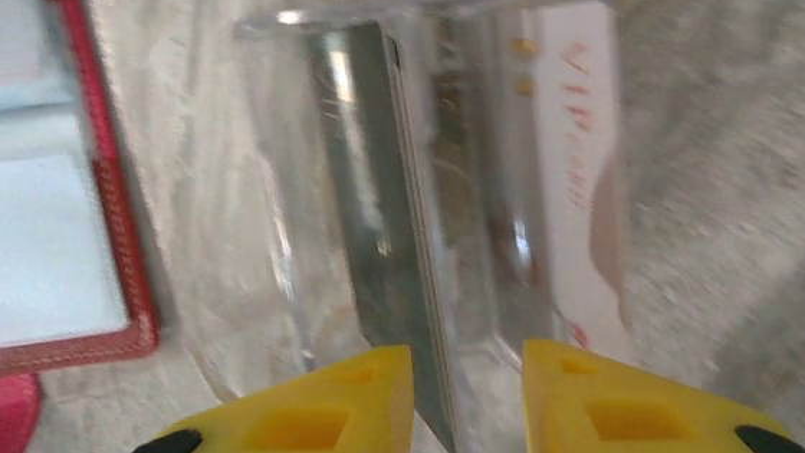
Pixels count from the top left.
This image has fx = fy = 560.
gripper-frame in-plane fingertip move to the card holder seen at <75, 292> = left 10.8 cm / down 2.8 cm
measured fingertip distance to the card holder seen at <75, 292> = 12.4 cm
